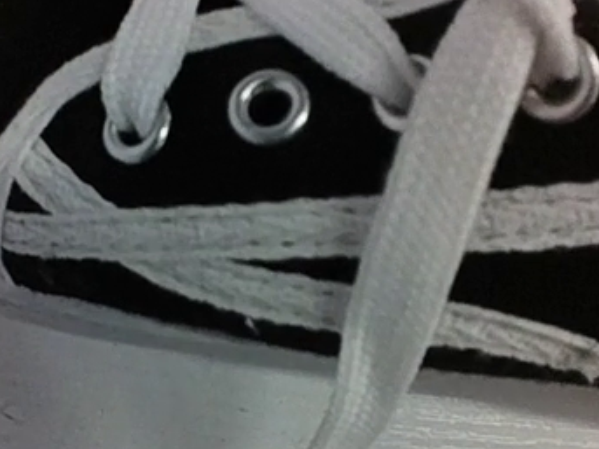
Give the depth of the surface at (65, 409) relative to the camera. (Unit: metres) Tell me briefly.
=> It's 0.105 m away.
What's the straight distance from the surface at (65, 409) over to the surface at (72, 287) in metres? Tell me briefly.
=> roughly 0.047 m
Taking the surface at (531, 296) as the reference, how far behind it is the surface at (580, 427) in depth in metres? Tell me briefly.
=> Depth difference is 0.057 m.
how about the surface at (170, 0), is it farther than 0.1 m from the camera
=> nope
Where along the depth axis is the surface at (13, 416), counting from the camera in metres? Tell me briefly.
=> About 0.105 m from the camera.
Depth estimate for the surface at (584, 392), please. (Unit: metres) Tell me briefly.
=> It's roughly 0.113 m from the lens.
